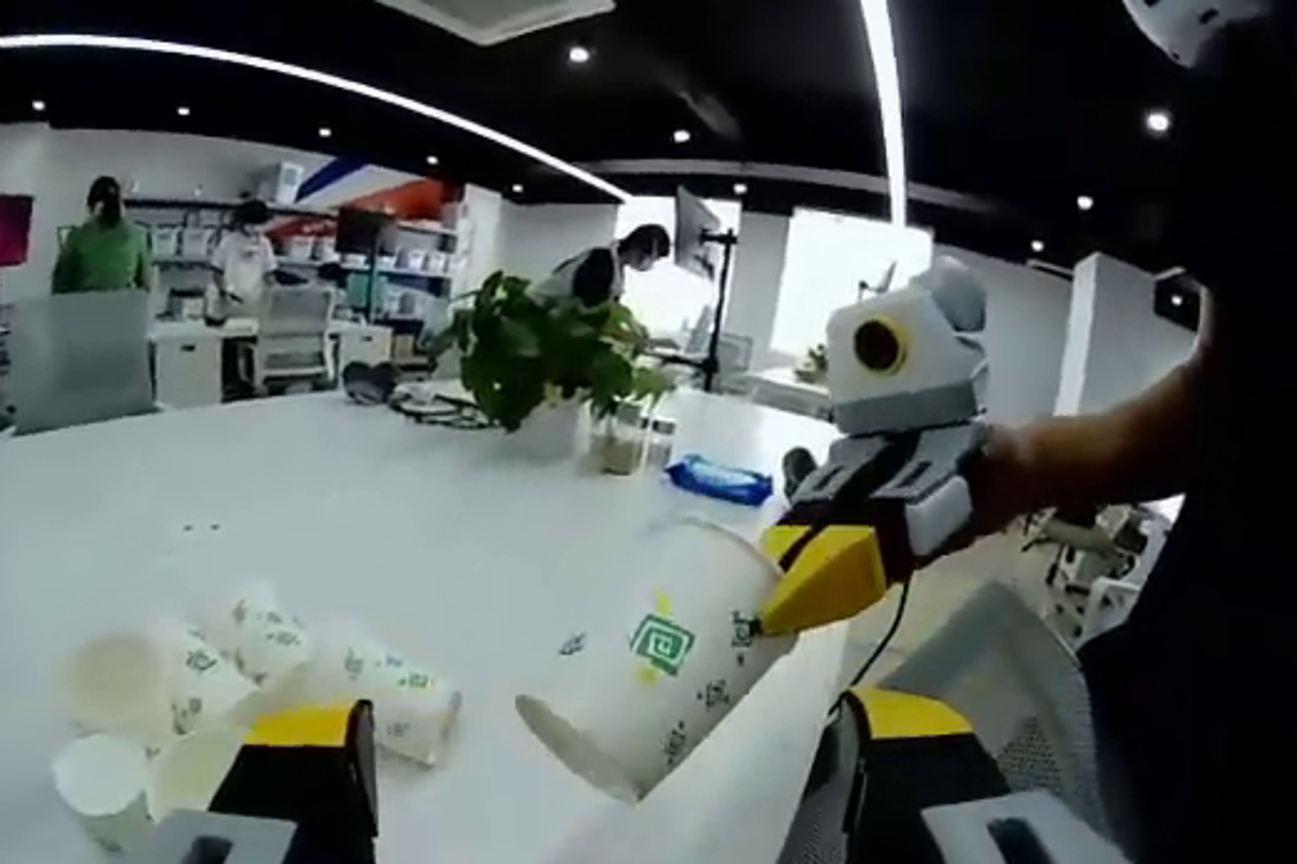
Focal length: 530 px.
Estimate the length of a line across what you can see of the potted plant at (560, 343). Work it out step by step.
Physical span ≈ 29.0 cm
Opposite edges: (476, 400), (619, 305)
Span in the image = √((619 - 476)² + (400 - 305)²) = 172 px
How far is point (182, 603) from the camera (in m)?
0.333
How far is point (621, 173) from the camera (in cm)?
556.1
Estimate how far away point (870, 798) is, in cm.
6.5
